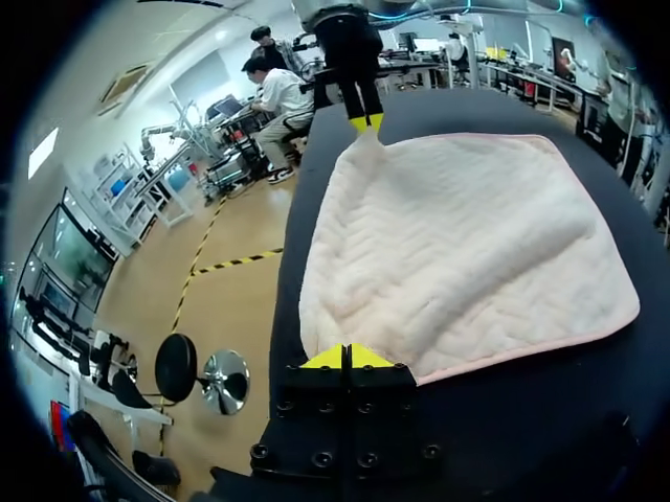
the point at (278,264) vs the point at (382,223) nearer = point at (382,223)
the point at (181,114) distance from viewpoint (cm) = 170
nearer to lens (the point at (456,175) / the point at (260,234)) = point at (456,175)
far object the point at (271,257) vs the point at (214,405) = point at (271,257)
range the point at (456,175) to the point at (260,234) (cm) = 156
